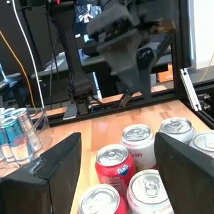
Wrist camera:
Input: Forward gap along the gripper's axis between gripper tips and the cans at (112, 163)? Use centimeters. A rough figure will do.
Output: 16
